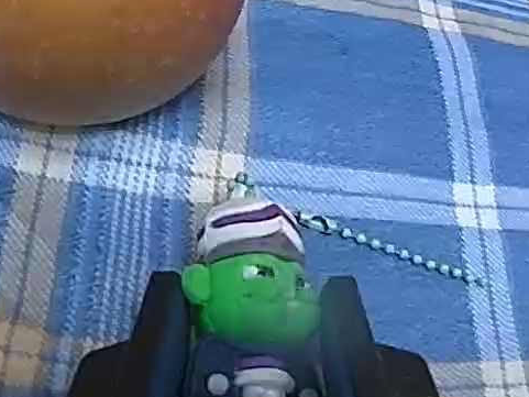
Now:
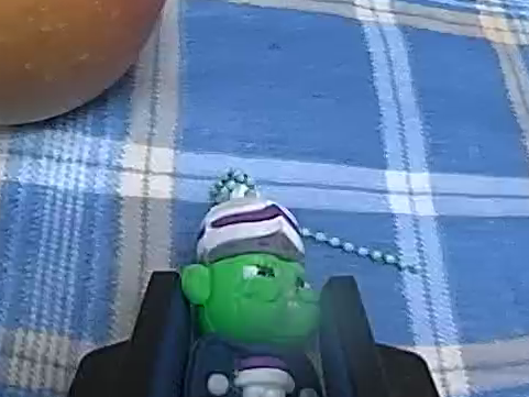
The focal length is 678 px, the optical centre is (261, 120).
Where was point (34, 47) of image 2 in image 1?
[116, 48]
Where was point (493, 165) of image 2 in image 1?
out of view
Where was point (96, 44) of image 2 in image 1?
[177, 47]
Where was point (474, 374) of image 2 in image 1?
out of view
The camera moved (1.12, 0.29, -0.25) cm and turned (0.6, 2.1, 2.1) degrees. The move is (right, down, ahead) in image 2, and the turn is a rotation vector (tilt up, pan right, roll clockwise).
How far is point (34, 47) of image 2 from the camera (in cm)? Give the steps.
In image 1: (116, 48)
Lens distortion: too large to triangulate
Estimated depth: about 11.9 cm
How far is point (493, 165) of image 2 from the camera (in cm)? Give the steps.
In image 1: out of view, so can't triangulate
Estimated depth: about 17.9 cm
